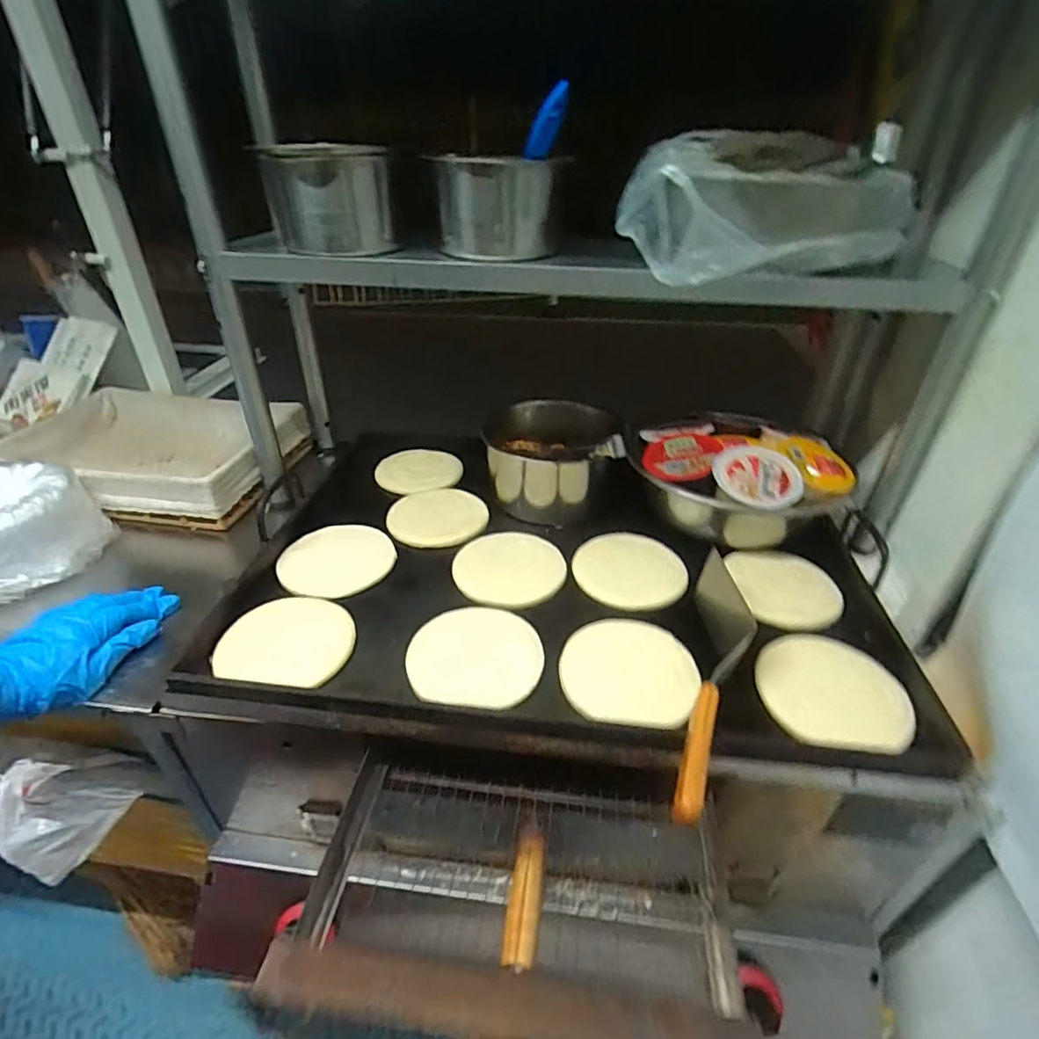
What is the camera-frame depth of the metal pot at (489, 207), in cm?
61.5
